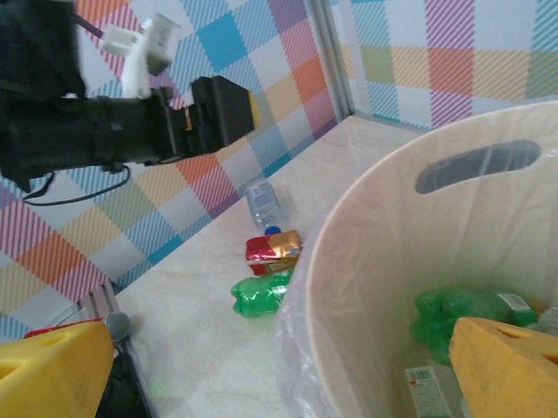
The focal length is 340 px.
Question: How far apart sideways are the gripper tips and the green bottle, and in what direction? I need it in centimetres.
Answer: left by 2.4cm

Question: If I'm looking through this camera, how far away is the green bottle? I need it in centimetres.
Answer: approximately 51.3cm

